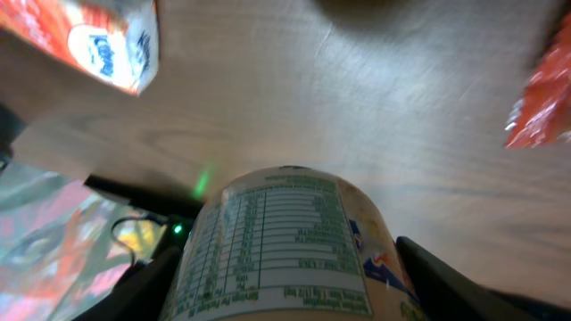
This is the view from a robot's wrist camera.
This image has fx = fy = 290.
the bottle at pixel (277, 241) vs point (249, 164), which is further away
Point (249, 164).
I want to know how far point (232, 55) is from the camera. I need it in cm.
14 cm.
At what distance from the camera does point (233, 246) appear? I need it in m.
0.07 m.
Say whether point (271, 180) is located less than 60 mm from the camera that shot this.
No.
